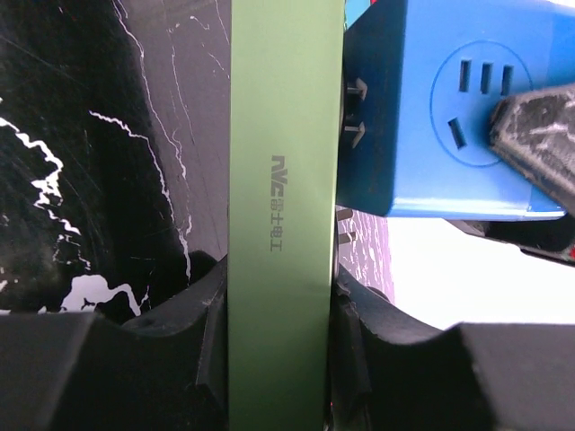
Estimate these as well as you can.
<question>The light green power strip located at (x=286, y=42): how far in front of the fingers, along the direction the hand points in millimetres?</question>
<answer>6</answer>
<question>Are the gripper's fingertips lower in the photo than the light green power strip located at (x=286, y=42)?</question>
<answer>yes</answer>
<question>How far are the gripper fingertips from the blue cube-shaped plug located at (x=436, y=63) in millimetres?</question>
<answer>94</answer>
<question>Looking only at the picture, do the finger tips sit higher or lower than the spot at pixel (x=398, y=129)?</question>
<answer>lower</answer>
